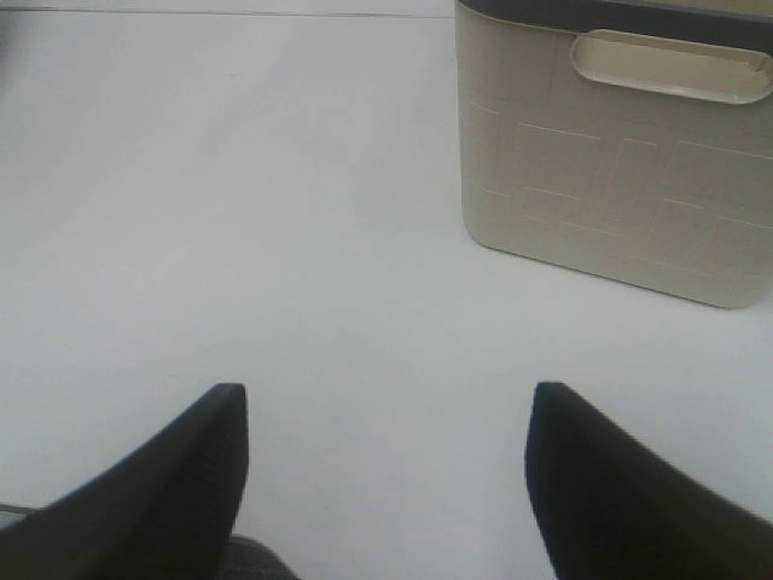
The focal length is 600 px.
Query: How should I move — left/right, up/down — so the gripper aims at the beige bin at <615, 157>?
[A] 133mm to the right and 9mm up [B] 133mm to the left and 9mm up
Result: [A]
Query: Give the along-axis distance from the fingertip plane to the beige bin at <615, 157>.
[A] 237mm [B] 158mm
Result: [A]
